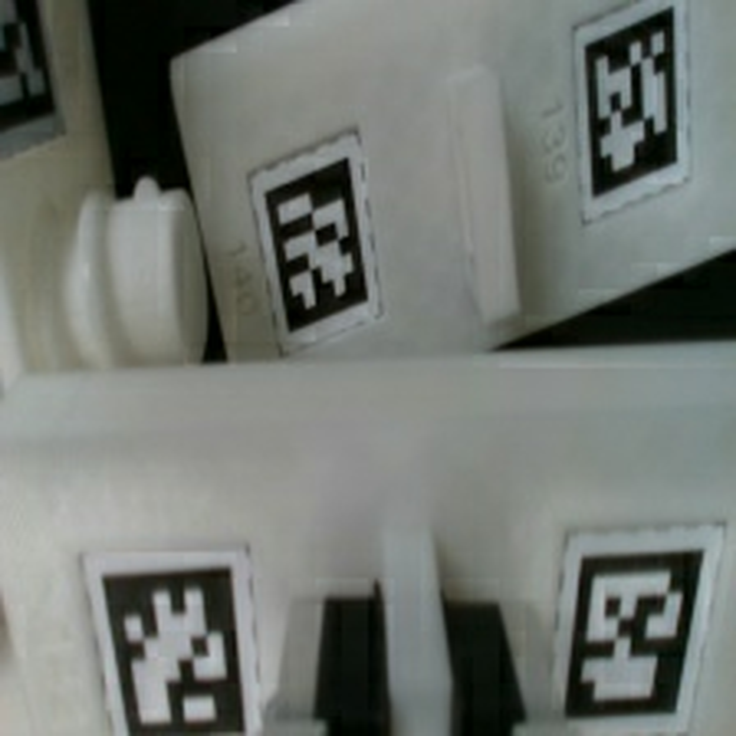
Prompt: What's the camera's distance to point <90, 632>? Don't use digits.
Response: Eight centimetres.

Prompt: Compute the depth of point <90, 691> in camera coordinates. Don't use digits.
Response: Eight centimetres.

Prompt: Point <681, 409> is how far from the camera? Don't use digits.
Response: Seven centimetres.

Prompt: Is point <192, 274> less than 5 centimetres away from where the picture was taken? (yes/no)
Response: No.

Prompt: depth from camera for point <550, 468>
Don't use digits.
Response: Seven centimetres.

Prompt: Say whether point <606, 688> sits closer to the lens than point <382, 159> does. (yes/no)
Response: Yes.

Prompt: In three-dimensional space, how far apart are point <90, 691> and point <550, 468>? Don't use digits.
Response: Seven centimetres.

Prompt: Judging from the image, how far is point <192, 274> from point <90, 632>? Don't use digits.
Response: Four centimetres.

